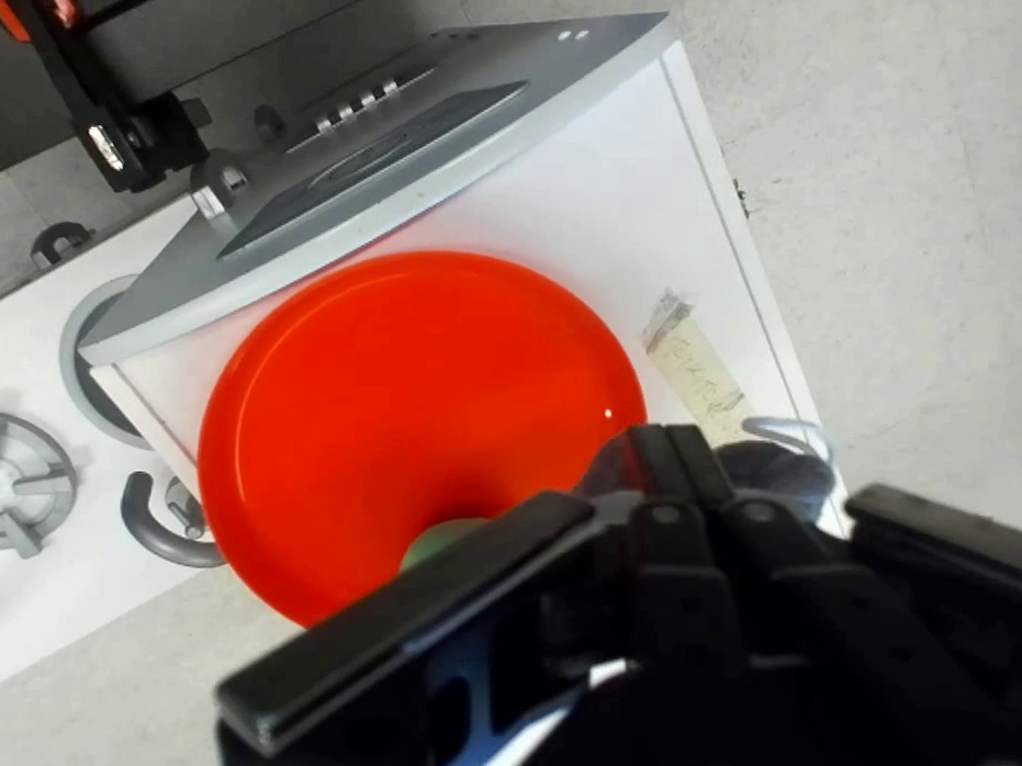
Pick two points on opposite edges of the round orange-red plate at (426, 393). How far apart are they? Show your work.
True size: about 17.3 cm
Edge pixels: (205, 511), (586, 307)
Apparent size = sqrt((586 - 205)^2 + (511 - 307)^2) = 432 px
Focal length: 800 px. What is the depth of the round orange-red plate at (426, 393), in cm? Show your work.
Distance from the camera = focal length * true size / apparent size = 800 * 17.3 / 432 = 32.0 cm
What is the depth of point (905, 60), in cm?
116.0
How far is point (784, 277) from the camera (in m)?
1.261
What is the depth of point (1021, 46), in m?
1.187
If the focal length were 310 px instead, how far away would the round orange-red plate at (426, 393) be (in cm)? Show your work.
Distance from the camera = focal length * true size / apparent size = 310 * 17.3 / 432 = 12.4 cm
